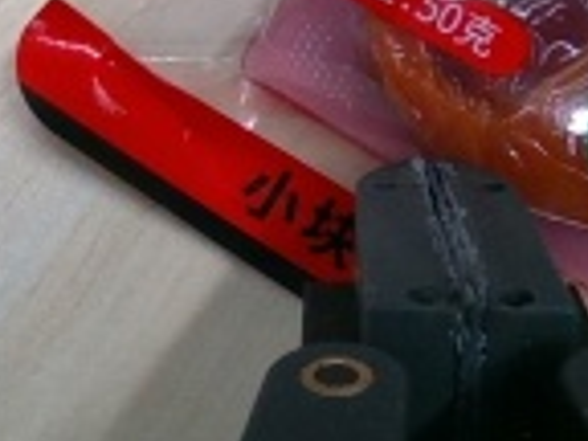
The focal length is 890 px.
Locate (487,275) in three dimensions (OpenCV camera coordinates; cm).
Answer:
(1.7, 0.5, 7.6)

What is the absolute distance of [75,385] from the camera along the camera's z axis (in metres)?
0.108

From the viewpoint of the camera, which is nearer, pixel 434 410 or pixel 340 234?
pixel 434 410

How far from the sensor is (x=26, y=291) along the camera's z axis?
110 millimetres

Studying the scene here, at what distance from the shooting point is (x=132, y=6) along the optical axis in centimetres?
12.1

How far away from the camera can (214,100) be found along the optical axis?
0.118 metres

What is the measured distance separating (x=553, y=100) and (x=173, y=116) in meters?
0.047

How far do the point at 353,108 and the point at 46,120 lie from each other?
1.54 inches

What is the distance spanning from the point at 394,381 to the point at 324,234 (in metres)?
0.041

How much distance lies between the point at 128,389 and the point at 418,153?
44 mm

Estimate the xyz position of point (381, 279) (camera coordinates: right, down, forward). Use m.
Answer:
(0.008, 0.005, 0.077)

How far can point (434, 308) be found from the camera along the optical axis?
2.86 inches

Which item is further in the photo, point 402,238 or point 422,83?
point 422,83

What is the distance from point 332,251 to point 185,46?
0.037 metres

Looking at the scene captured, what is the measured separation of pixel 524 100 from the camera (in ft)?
0.348

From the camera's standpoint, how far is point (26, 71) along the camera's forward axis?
114mm

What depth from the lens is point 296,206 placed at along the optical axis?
0.110m

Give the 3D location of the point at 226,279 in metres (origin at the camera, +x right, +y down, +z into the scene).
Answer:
(-0.008, 0.007, 0.113)

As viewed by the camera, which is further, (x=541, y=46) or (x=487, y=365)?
(x=541, y=46)

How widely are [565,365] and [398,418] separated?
0.57 inches

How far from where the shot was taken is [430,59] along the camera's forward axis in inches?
4.33
